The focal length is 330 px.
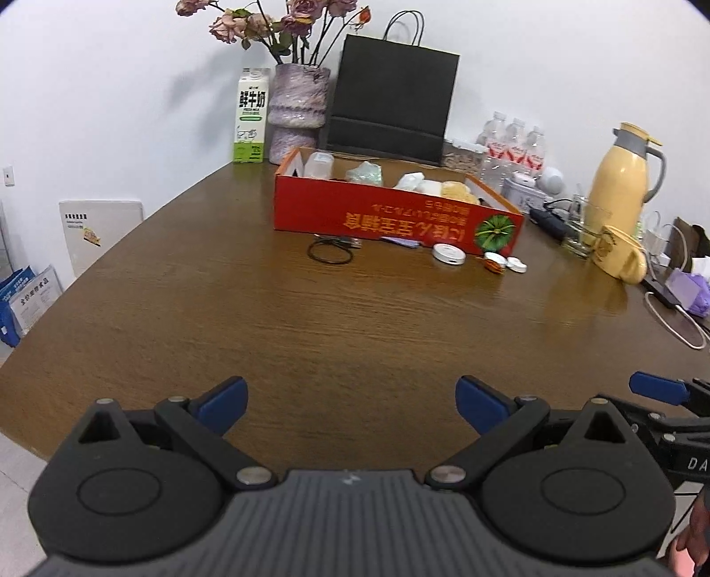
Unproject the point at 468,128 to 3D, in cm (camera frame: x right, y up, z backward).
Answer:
(29.7, 43.3, -73.4)

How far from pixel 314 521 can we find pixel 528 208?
83.7 centimetres

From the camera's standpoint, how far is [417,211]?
0.39 metres

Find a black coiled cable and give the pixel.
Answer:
(331,253)

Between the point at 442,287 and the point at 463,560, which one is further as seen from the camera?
the point at 442,287

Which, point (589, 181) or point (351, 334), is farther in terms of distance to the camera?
point (589, 181)

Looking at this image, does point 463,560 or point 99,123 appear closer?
point 463,560

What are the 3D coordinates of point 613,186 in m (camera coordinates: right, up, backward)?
(0.557, 0.235, -0.512)

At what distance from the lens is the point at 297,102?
0.61 meters

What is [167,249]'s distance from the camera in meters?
0.33

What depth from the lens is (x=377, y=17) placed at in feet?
1.91

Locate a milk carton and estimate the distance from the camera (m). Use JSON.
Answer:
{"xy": [252, 115], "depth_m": 0.649}

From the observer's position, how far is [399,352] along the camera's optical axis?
25.1 centimetres

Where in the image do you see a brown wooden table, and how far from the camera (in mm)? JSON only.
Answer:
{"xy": [311, 337], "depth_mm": 250}

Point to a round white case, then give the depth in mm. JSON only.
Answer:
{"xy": [448, 255], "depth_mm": 391}

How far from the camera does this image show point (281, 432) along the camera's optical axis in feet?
0.59

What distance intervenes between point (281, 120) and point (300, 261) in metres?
0.47

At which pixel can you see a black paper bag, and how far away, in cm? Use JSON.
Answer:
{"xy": [390, 104], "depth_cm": 62.4}

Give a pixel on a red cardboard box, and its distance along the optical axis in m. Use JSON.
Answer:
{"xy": [390, 221], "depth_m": 0.395}

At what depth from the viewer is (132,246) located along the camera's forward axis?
32.7cm

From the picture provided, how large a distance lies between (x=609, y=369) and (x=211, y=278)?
41.7 centimetres

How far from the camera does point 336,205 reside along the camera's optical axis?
38.0 centimetres

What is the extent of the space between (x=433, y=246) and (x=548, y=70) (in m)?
0.71
